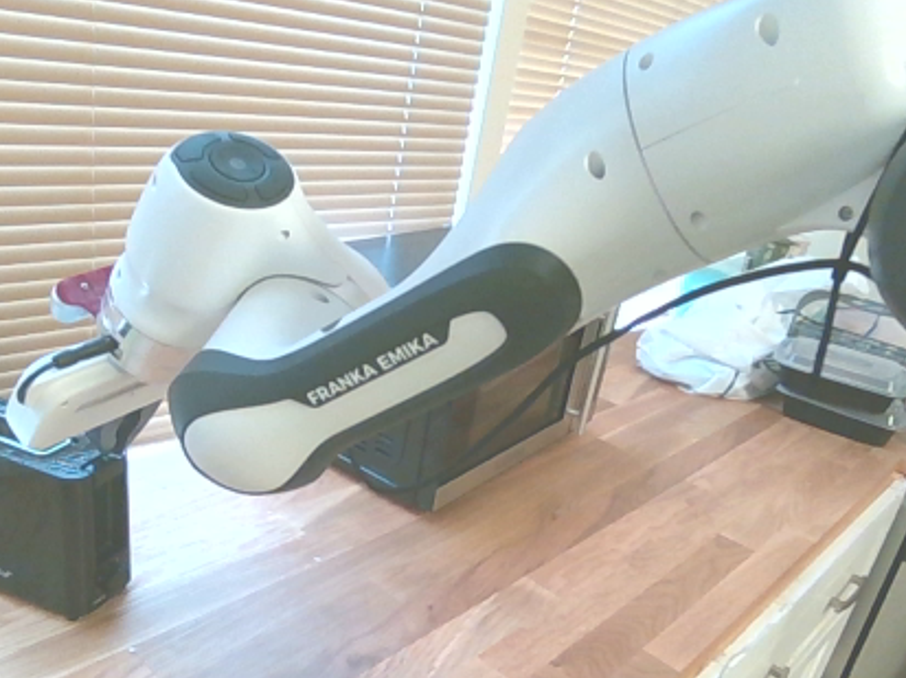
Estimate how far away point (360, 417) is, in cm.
45.8
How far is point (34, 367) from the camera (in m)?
0.58
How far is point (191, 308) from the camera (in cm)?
54.3
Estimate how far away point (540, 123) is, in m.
0.41
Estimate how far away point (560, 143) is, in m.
0.39
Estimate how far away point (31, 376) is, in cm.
56.2
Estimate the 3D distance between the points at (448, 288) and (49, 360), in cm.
29.9
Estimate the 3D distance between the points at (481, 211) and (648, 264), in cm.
8.0
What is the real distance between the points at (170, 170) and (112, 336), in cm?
14.0
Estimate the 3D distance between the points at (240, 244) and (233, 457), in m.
0.12
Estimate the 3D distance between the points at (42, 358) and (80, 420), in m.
0.06
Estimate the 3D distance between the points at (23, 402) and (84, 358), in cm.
5.6
